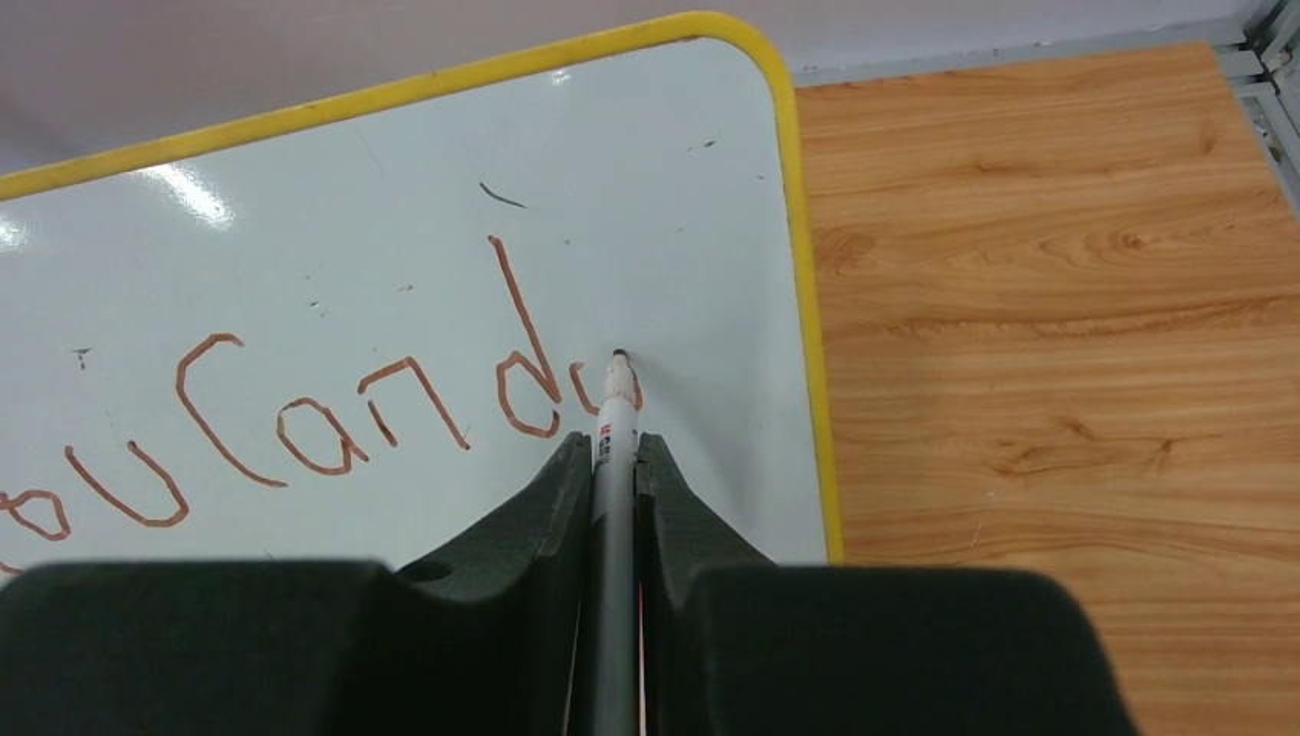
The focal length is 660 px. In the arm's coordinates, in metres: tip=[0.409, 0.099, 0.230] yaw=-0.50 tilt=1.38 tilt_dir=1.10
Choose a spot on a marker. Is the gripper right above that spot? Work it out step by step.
Marker: pixel (607, 629)
Going straight down, the gripper lands at: (705, 603)
Error right in the image ~ 0.007 m, after correcting for the viewing angle (in raw pixels, the point is left of the landing spot)
Error up in the image ~ -0.043 m
Image right, in the arm's axes = (cos(yaw), sin(yaw)) = (cos(-0.50), sin(-0.50)) = (0.878, -0.479)
Image up, in the arm's axes = (-sin(yaw), cos(yaw)) = (0.479, 0.878)
Move = error right * image right + error up * image up = 0.007 * (0.878, -0.479) + (-0.043) * (0.479, 0.878) = (-0.014, -0.041) m
New position = tip + move = (0.409, 0.099) + (-0.014, -0.041) = (0.395, 0.058) m
Length of the move = sqrt((-0.014)**2 + (-0.041)**2) = 0.043 m
Lined up (within 0.02 m)? 0.043 >= 0.02, so no
